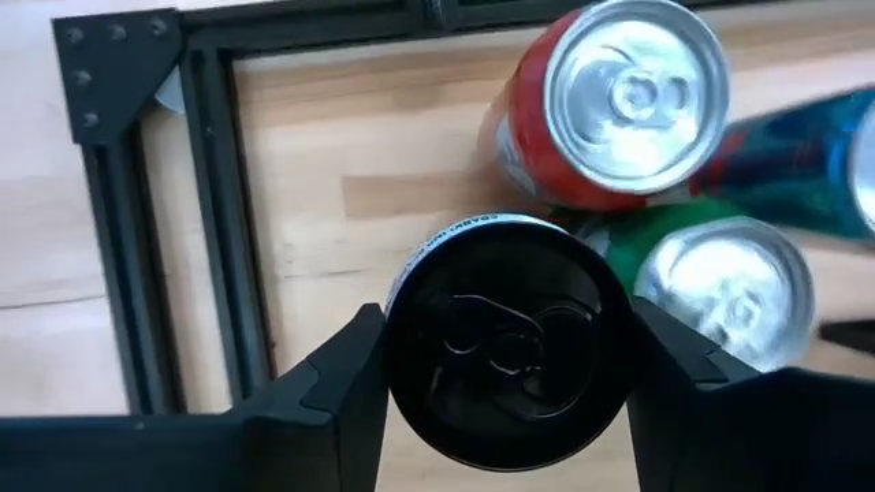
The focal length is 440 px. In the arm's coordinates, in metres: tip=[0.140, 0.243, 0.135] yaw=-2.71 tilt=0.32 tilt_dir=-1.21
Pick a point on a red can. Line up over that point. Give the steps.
Red can: at (611, 101)
Where the gripper would land: (481, 326)
Gap right in the picture ≈ 0.045 m
Gap up in the picture ≈ 0.064 m
Picture right, in the arm's axes = (cos(yaw), sin(yaw)) = (cos(-2.71), sin(-2.71)) = (-0.908, -0.418)
Picture up, in the arm's axes = (-sin(yaw), cos(yaw)) = (0.418, -0.908)
Move = gap right * picture right + gap up * picture up = 0.045 * (-0.908, -0.418) + 0.064 * (0.418, -0.908) = (-0.014, -0.077) m
Target = tip + move = (0.140, 0.243) + (-0.014, -0.077) = (0.126, 0.166) m
Length of the move = sqrt((-0.014)^2 + (-0.077)^2) = 0.078 m
Lined up before moving (within 0.02 m)? 0.078 >= 0.02, so no
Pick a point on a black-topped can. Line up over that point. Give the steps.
Black-topped can: at (509, 351)
Where the gripper would land: (481, 326)
Gap right in the picture ≈ 0.005 m
Gap up in the picture ≈ -0.002 m
Picture right, in the arm's axes = (cos(yaw), sin(yaw)) = (cos(-2.71), sin(-2.71)) = (-0.908, -0.418)
Picture up, in the arm's axes = (-sin(yaw), cos(yaw)) = (0.418, -0.908)
Move = gap right * picture right + gap up * picture up = 0.005 * (-0.908, -0.418) + (-0.002) * (0.418, -0.908) = (-0.005, 0.000) m
Target = tip + move = (0.140, 0.243) + (-0.005, 0.000) = (0.135, 0.243) m
Length of the move = sqrt((-0.005)^2 + 0.000^2) = 0.005 m
Lined up before moving (within 0.02 m)? 0.005 < 0.02, so yes
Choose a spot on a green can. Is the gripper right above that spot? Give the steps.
Green can: at (712, 297)
Where the gripper would land: (481, 326)
Gap right in the picture ≈ 0.075 m
Gap up in the picture ≈ 0.003 m
Picture right, in the arm's axes = (cos(yaw), sin(yaw)) = (cos(-2.71), sin(-2.71)) = (-0.908, -0.418)
Picture up, in the arm's axes = (-sin(yaw), cos(yaw)) = (0.418, -0.908)
Move = gap right * picture right + gap up * picture up = 0.075 * (-0.908, -0.418) + 0.003 * (0.418, -0.908) = (-0.067, -0.034) m
Target = tip + move = (0.140, 0.243) + (-0.067, -0.034) = (0.073, 0.209) m
Length of the move = sqrt((-0.067)^2 + (-0.034)^2) = 0.075 m
Lined up (within 0.02 m)? 0.075 >= 0.02, so no
